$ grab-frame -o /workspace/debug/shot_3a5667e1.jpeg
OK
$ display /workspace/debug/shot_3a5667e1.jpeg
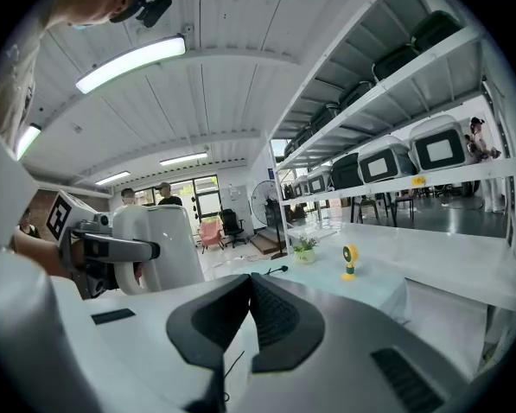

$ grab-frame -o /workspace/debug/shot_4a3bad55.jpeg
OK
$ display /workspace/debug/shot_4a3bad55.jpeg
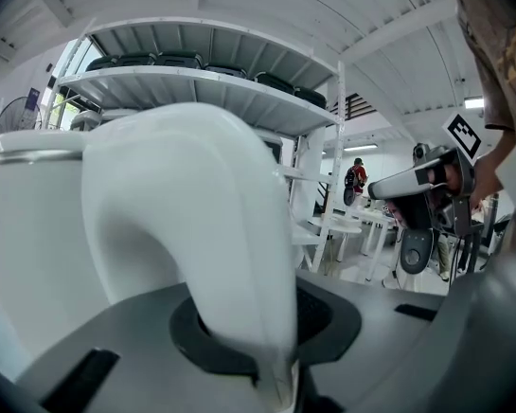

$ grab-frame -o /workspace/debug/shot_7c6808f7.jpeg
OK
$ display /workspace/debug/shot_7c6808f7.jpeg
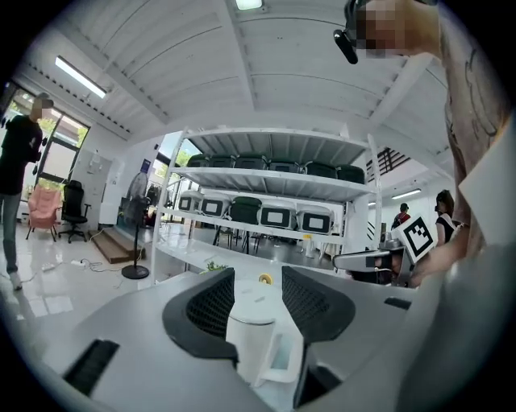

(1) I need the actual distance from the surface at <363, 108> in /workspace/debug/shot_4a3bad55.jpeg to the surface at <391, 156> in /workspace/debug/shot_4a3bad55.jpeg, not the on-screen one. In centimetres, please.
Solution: ~152cm
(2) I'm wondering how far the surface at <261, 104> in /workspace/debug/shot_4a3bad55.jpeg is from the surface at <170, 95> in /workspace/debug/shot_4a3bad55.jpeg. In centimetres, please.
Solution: ~64cm
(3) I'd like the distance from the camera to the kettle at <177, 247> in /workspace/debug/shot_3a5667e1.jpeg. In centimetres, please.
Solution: ~24cm
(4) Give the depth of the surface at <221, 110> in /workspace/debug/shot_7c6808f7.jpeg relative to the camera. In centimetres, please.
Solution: ~173cm
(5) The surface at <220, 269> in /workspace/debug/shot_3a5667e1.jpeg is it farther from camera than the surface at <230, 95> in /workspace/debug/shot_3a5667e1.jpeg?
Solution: Yep
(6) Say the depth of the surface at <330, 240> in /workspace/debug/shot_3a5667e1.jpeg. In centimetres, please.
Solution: ~96cm
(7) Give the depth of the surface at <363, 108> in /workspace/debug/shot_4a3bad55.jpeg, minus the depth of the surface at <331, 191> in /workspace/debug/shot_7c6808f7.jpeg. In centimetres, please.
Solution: 173cm
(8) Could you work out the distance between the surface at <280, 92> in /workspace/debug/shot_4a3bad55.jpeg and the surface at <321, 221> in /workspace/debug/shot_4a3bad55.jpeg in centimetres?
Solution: ~101cm
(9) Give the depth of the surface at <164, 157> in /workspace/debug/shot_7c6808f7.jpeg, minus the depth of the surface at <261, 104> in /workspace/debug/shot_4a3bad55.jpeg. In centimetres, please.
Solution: 313cm
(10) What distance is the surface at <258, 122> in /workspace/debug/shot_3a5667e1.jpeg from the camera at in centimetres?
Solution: ~279cm
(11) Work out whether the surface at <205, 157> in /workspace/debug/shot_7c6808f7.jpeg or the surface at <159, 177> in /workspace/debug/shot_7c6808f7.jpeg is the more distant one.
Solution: The surface at <159, 177> in /workspace/debug/shot_7c6808f7.jpeg
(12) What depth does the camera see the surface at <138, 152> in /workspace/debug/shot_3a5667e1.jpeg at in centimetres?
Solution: ~233cm
